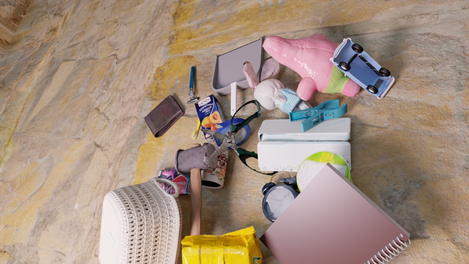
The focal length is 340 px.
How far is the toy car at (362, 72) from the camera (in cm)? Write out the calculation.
Edge pixels: (337, 47), (387, 92)
Real span parallel to the image plane: about 14.1 cm
Span in the image = sqrt((387 - 337)^2 + (92 - 47)^2) = 67 px
Depth = focal length * real span / span in the image = 340 * 14.1 / 67 = 71.6 cm
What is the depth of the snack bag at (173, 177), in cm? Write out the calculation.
Edge pixels: (157, 177), (190, 177)
Real span parallel to the image plane: about 8.7 cm
Span in the image = 190 - 157 = 33 px
Depth = focal length * real span / span in the image = 340 * 8.7 / 33 = 89.6 cm
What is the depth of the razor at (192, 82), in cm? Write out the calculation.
Edge pixels: (194, 65), (190, 103)
Real span parallel to the image plane: about 11.9 cm
Span in the image = sqrt((194 - 190)^2 + (103 - 65)^2) = 38 px
Depth = focal length * real span / span in the image = 340 * 11.9 / 38 = 106.5 cm
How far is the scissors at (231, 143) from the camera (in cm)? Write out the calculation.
Edge pixels: (249, 101), (267, 175)
Real span parallel to the image plane: about 17.9 cm
Span in the image = sqrt((267 - 249)^2 + (175 - 101)^2) = 76 px
Depth = focal length * real span / span in the image = 340 * 17.9 / 76 = 80.1 cm
